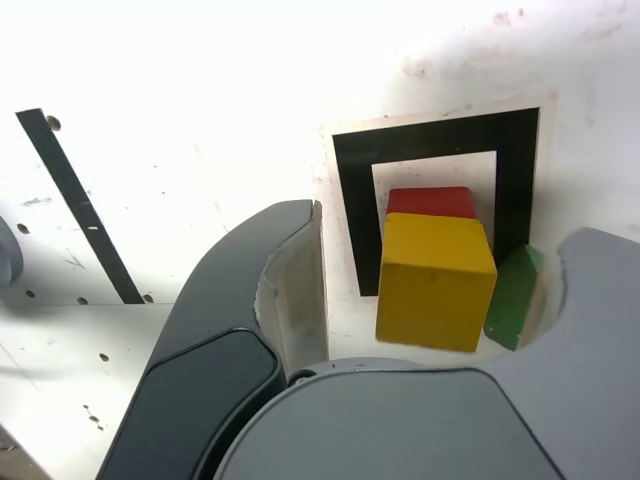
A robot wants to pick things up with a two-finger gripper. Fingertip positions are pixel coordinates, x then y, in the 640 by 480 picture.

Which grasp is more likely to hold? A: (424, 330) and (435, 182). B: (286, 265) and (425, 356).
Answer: A

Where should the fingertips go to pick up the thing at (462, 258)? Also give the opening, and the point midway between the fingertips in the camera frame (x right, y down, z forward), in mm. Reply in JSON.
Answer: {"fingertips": [[357, 259], [501, 270]], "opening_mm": 62, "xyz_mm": [48, 11, 171]}

